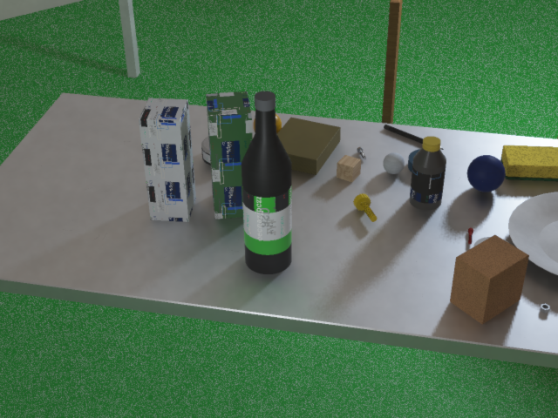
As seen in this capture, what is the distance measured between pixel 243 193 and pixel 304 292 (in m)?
0.181

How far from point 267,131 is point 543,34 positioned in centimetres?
309.7

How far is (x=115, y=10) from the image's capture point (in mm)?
4286

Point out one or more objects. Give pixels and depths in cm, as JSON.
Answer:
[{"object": "box", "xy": [167, 158], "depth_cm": 142.7}, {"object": "bolt", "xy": [364, 205], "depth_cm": 150.2}]

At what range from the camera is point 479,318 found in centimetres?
128.7

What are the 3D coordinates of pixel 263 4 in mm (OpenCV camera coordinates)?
(-76, -1017, 4322)

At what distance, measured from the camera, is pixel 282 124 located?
5.796 ft

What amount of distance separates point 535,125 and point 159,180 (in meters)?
2.244

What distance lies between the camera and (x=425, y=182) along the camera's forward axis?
1489mm

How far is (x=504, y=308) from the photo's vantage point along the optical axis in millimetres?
1309

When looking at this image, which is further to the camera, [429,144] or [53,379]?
[53,379]

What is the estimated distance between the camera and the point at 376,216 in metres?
1.480

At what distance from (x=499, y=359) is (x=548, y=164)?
0.468 meters

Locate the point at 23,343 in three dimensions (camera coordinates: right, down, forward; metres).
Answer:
(-0.709, 0.373, 2.407)

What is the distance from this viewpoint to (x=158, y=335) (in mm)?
2427

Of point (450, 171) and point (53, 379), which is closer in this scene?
point (450, 171)

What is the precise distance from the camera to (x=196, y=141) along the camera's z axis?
1.717m

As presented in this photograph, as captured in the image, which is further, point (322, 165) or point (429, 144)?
point (322, 165)
